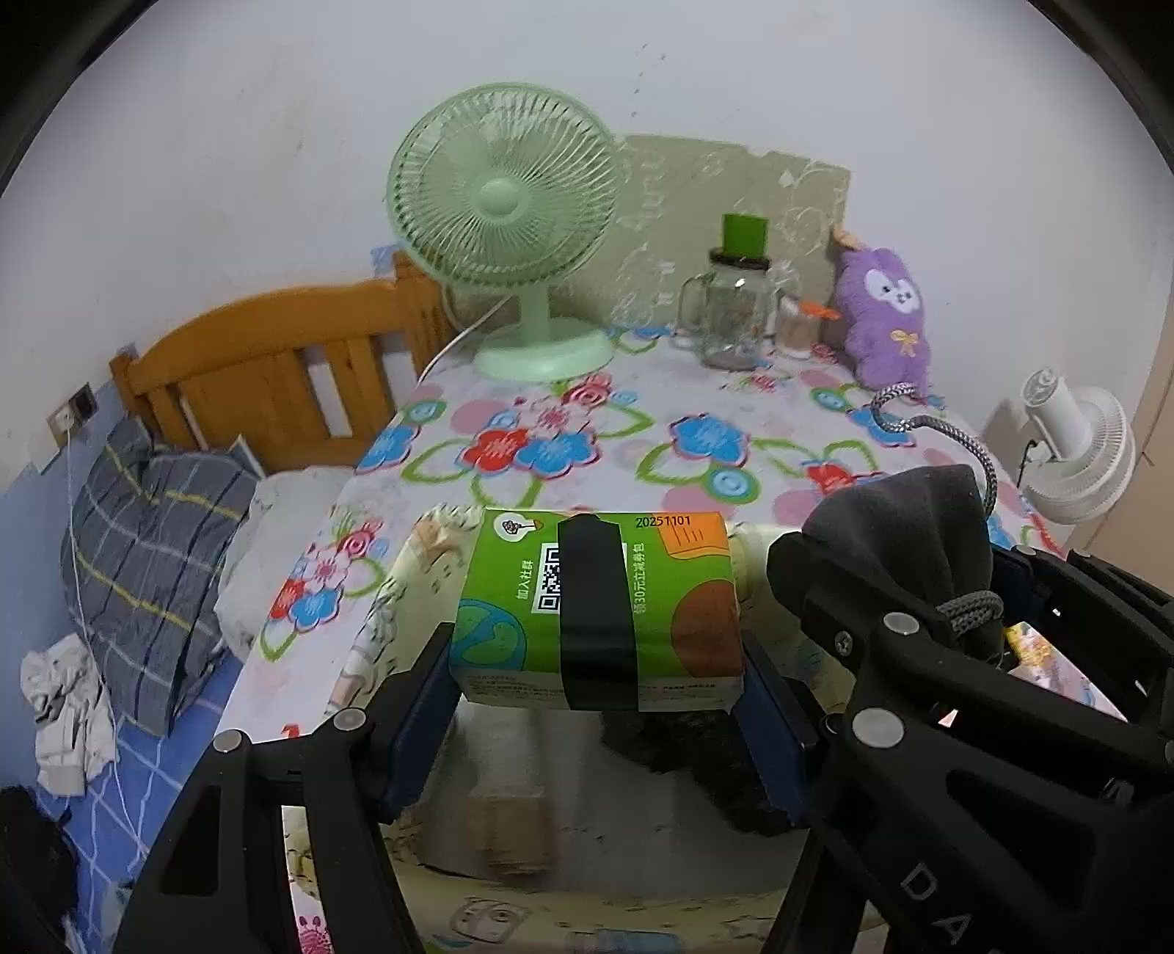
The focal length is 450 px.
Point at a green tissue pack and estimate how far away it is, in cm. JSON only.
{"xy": [598, 609], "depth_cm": 10.9}
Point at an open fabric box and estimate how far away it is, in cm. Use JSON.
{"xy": [587, 866], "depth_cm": 15.2}
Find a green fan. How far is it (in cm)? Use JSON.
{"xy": [506, 213], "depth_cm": 31.9}
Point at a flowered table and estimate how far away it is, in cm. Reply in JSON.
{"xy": [587, 440], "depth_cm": 39.7}
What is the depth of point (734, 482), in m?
0.349
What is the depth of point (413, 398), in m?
0.471
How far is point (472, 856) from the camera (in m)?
0.150
